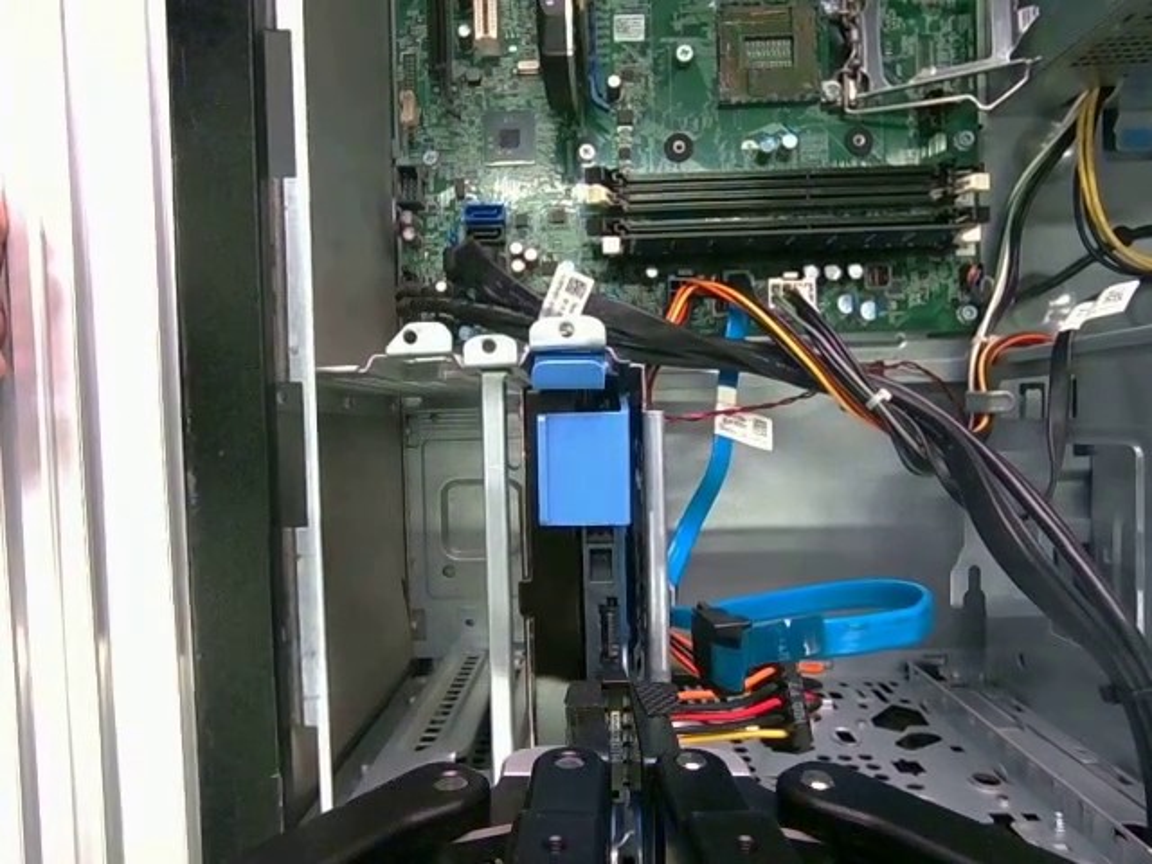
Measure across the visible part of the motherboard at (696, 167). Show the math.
Actual size ≈ 23.9 cm
Edges: (396, 167), (978, 167)
Size in pixels = 978 − 396 = 582 px
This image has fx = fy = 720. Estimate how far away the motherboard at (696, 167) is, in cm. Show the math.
Depth = focal length × actual size / size in pixels = 720 × 23.9 / 582 = 29.6 cm
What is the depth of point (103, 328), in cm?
33.1
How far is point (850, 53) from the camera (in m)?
0.294
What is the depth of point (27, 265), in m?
0.331
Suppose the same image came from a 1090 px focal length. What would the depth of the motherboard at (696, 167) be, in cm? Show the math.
Depth = focal length × actual size / size in pixels = 1090 × 23.9 / 582 = 44.8 cm
